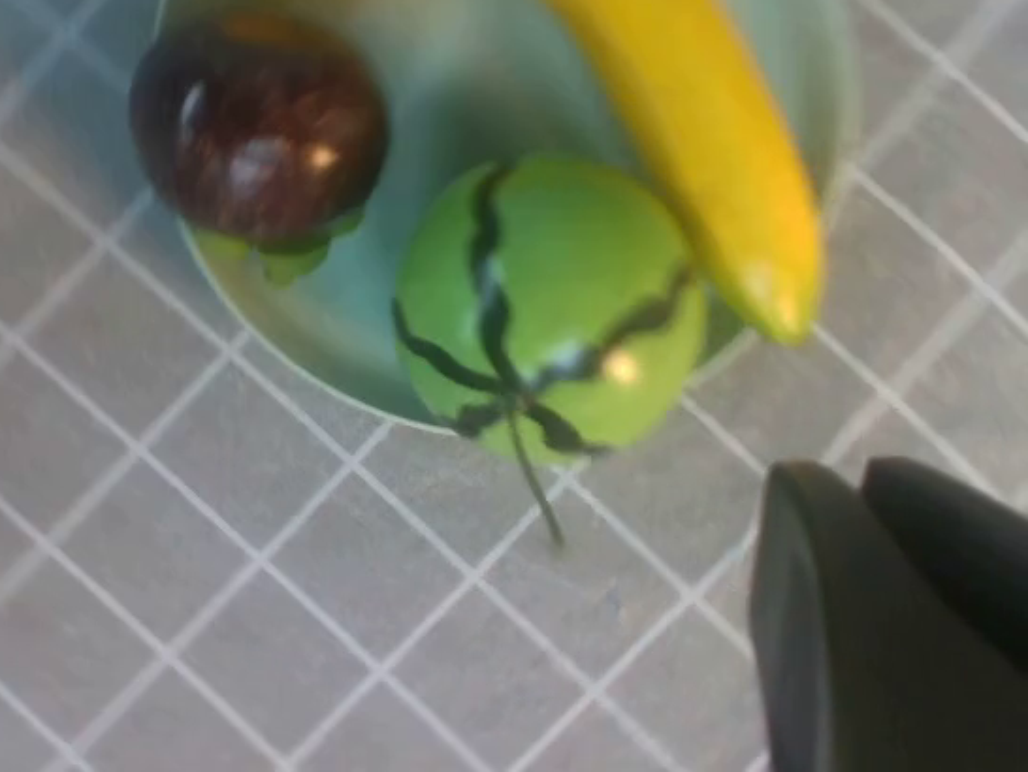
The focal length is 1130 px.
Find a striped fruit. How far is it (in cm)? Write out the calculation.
Location: (548, 307)
Edge pixels: (454, 428), (647, 189)
Size in pixels = √((647 - 454)² + (428 - 189)²) = 307 px
Physical size ≈ 6.8 cm
Depth = focal length × physical size / size in pixels = 1130 × 6.8 / 307 = 25.0 cm
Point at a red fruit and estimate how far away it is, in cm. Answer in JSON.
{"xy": [258, 128], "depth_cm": 24.3}
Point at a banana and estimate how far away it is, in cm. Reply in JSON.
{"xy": [652, 38], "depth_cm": 25.7}
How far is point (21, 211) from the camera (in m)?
0.28
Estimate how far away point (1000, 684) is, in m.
0.07
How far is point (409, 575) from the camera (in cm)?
29.2
